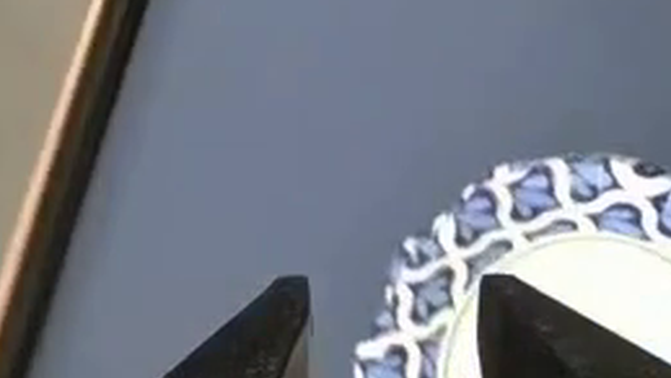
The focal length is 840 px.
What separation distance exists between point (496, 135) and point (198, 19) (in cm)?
20.7

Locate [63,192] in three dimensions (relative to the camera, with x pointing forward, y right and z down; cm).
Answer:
(52.0, -17.0, 0.2)

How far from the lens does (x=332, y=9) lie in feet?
1.596

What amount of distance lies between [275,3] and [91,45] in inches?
4.97

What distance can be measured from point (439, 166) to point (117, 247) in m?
0.203

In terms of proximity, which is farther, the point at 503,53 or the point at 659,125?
the point at 503,53

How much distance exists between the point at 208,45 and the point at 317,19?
0.073 meters

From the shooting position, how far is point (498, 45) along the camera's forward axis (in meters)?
0.442

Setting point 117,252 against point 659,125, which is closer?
point 659,125

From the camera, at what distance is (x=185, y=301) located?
481 millimetres

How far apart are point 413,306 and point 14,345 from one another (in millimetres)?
270

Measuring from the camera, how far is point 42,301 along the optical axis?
51.6 cm

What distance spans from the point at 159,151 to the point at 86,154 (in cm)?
5.1

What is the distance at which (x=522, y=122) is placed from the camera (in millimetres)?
428

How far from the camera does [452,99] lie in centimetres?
44.5

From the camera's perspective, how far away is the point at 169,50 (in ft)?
1.723

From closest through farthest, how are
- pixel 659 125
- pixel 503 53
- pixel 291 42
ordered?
pixel 659 125
pixel 503 53
pixel 291 42

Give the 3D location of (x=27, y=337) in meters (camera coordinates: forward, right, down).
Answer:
(0.511, -0.189, 0.091)

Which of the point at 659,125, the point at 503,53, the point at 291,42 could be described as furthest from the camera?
the point at 291,42

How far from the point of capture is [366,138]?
1.510ft

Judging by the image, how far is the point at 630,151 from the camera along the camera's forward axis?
404mm

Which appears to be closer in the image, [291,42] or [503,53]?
[503,53]

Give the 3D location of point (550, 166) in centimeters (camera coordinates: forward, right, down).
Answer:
(36.1, 9.2, -1.0)
